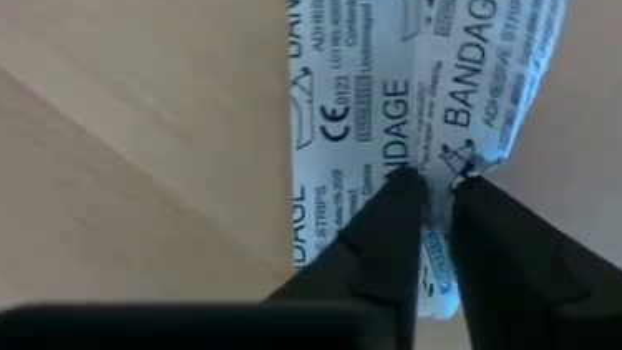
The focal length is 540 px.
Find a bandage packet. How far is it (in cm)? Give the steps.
Position in the image: (425, 22)
Endpoints: (289, 65), (534, 104)
Size in the image = √((534 − 289)² + (104 − 65)²) = 248 px
Physical size ≈ 4.4 cm
Distance from the camera = focal length × physical size / size in the image = 540 × 4.4 / 248 = 9.6 cm
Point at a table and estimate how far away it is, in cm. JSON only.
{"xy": [62, 55], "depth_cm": 10.2}
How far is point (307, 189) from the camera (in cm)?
10.1
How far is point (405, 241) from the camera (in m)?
0.07
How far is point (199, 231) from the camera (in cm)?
10.5
